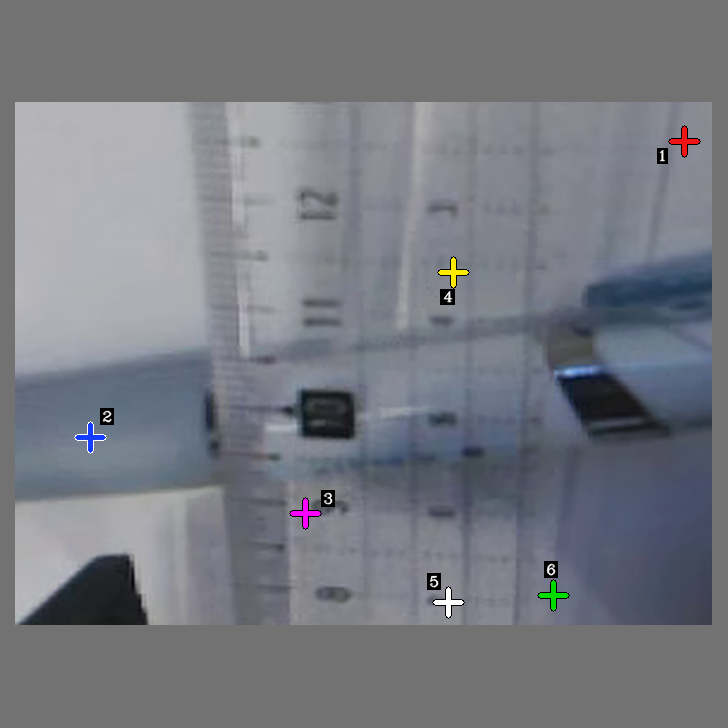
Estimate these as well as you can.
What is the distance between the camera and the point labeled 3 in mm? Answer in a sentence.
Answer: It's about 117 mm away.
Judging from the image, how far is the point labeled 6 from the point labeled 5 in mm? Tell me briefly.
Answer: 11 mm
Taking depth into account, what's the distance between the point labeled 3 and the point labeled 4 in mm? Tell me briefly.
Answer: 29 mm or so.
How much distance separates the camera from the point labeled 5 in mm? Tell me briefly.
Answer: Looks like 121 mm.
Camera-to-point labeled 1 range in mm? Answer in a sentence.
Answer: It's about 103 mm away.
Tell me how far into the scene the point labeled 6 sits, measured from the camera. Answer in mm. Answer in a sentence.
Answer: I'd say 122 mm.
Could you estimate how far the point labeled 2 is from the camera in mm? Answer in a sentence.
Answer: It's 118 mm away.
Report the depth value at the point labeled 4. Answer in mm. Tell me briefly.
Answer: 109 mm or so.
